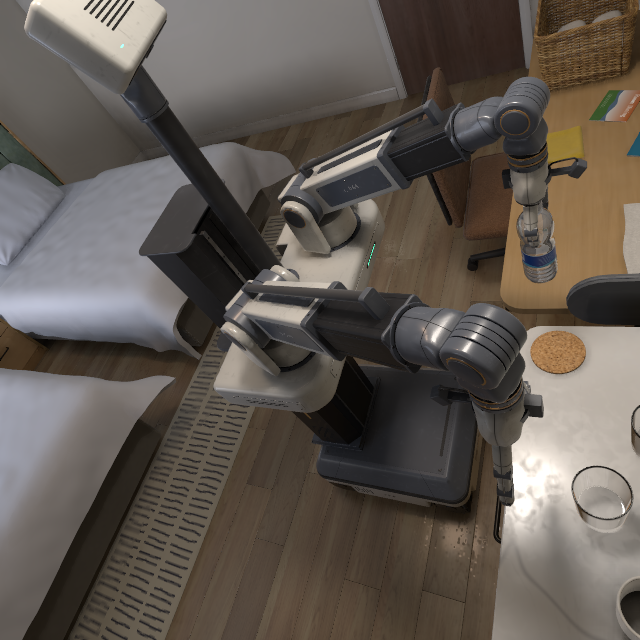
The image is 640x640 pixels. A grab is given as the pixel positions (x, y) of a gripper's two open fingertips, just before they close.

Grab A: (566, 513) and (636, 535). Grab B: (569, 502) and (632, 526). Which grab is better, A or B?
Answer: B

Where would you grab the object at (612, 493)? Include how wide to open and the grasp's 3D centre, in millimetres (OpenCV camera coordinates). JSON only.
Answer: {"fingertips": [[569, 502], [634, 516]], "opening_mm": 90, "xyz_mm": [457, 307, 770]}

